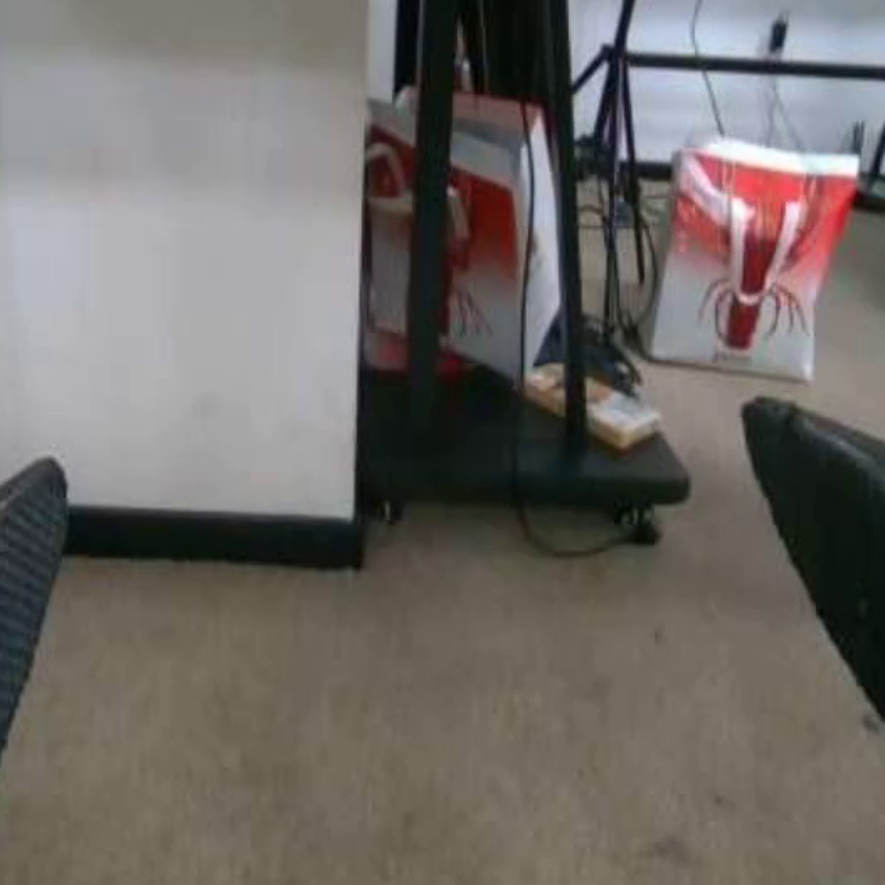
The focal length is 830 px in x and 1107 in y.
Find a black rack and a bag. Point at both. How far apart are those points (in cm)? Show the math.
Black rack: at (451, 438), depth ≈ 107.1 cm
Bag: at (761, 214), depth ≈ 144.6 cm
Difference in the image plane ≈ 65.6 cm
Depth difference = 144.6 - 107.1 = 37.5 cm
Distance = sqrt(difference in the image plane^2 + depth difference^2) = sqrt(65.6^2 + 37.5^2) = 75.6 cm
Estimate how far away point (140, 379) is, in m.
0.908
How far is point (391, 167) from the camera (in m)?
1.055
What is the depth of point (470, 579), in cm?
97.1
